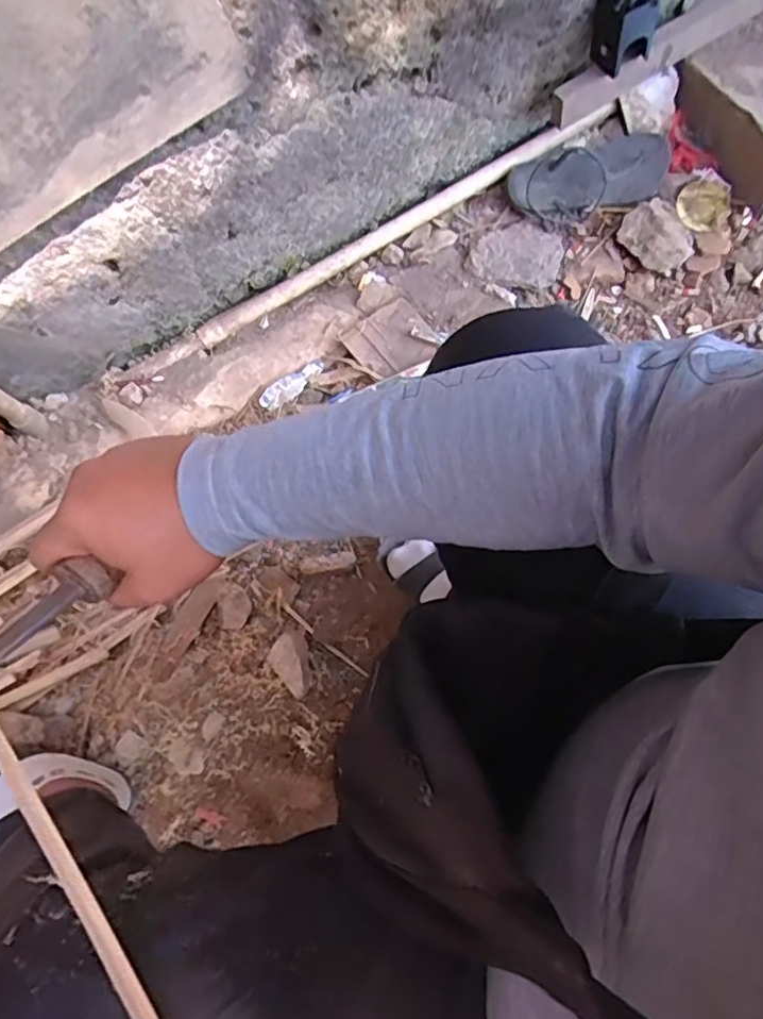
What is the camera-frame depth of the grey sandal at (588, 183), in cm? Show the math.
Opposite edges: (509, 200), (670, 157)
Physical size across the line of sight ≈ 25.1 cm
Apparent size = √((670 − 509)² + (200 − 157)²) = 167 px
Focal length ≈ 630 px
Depth = focal length × physical size ÷ apparent size = 630 × 25.1 ÷ 167 = 94.7 cm
